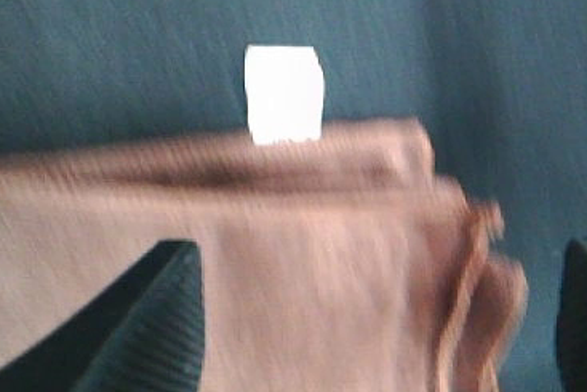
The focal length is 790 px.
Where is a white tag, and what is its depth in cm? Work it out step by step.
Position in the image: (282, 74)
Edge pixels: (284, 47), (284, 141)
Apparent size = 141 - 47 = 94 px
Real size ~ 3.1 cm
Distance from the camera = focal length * real size / apparent size = 790 * 3.1 / 94 = 26.1 cm
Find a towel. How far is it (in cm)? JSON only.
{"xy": [363, 308], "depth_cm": 27.7}
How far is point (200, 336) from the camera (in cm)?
11.8
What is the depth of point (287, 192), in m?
0.26
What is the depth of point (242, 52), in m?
0.25
